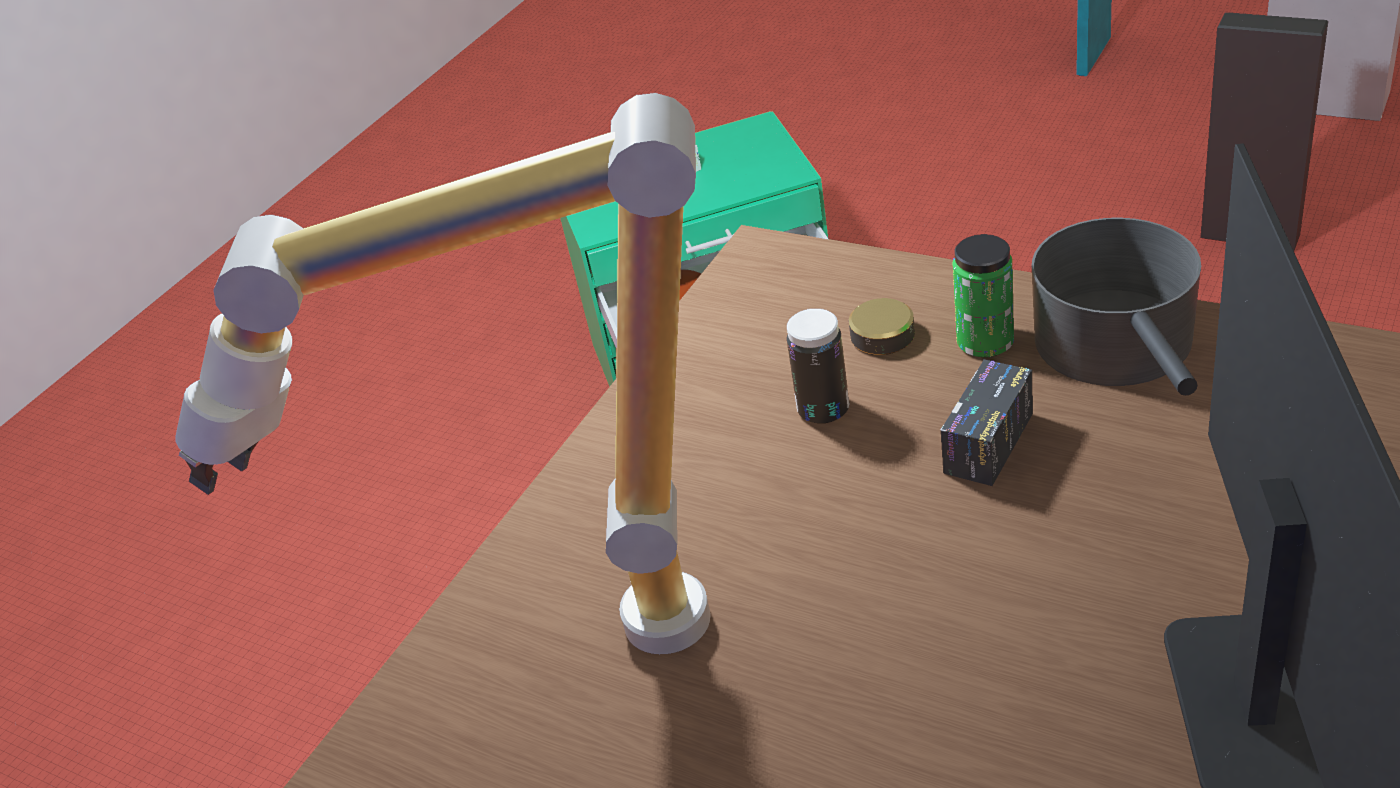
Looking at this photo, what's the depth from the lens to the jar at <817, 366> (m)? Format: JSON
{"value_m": 1.74}

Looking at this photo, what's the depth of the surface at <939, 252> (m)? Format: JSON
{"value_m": 3.51}

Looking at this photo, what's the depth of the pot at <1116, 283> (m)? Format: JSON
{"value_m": 1.90}

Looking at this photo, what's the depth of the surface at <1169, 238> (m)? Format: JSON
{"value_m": 1.81}

